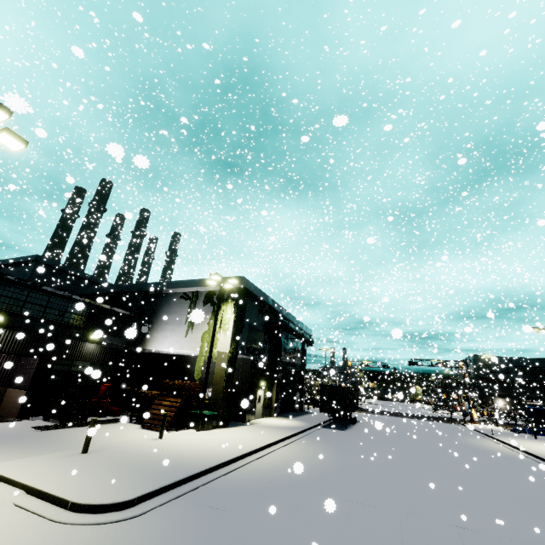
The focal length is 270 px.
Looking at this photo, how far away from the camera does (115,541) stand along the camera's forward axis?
5723 millimetres

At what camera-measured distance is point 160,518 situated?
6793 mm

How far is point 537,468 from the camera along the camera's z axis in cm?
1603

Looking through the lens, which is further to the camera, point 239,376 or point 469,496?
point 239,376

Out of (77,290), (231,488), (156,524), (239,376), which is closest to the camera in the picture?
(156,524)

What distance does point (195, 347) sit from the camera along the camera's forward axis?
70.9ft

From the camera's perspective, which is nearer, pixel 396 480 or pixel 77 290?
pixel 396 480

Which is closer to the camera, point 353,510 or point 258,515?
point 258,515

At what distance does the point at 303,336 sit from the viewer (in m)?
33.4

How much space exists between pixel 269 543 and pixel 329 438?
15.2 m

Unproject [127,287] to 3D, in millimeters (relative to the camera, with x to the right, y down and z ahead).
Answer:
(-13737, 1410, 25781)

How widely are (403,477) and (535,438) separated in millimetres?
28288

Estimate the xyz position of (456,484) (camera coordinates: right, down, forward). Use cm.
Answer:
(793, 910, 1172)

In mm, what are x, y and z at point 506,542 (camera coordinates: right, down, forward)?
(6102, 7058, 7113)

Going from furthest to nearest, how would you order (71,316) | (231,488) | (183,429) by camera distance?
(71,316) > (183,429) > (231,488)

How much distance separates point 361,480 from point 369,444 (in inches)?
362

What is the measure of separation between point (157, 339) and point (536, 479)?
2538cm

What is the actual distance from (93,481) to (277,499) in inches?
216

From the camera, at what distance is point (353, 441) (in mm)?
19359

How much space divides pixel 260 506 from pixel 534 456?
22.6 metres

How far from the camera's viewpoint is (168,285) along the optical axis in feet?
78.4

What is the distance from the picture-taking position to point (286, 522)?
7.14 m

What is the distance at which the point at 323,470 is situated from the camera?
11.9 metres
